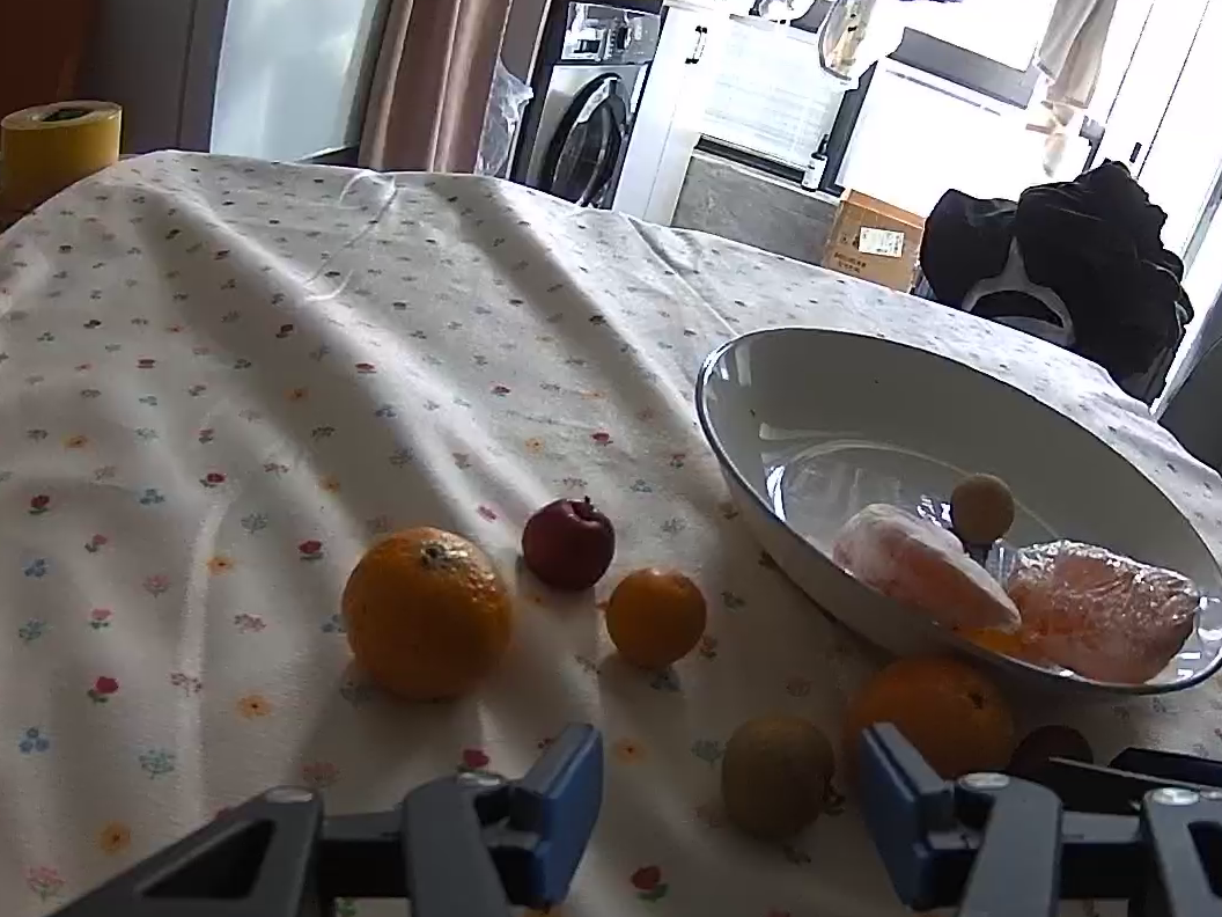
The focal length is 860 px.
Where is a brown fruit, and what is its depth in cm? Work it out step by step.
Pixel: (779, 774)
Opposite edges: (769, 844), (783, 717)
Apparent size = sqrt((783 - 769)**2 + (844 - 717)**2) = 128 px
True size ~ 2.9 cm
Depth = focal length * true size / apparent size = 860 * 2.9 / 128 = 19.5 cm
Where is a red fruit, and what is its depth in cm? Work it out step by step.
Pixel: (568, 544)
Opposite edges: (535, 578), (600, 513)
Apparent size = sqrt((600 - 535)**2 + (578 - 513)**2) = 92 px
True size ~ 2.5 cm
Depth = focal length * true size / apparent size = 860 * 2.5 / 92 = 23.4 cm
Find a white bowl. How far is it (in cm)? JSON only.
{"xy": [1072, 449], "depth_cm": 35.3}
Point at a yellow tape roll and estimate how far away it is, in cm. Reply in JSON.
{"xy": [59, 148], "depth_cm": 32.9}
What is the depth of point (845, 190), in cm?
264.4
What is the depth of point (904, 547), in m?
0.211
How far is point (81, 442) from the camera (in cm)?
20.9
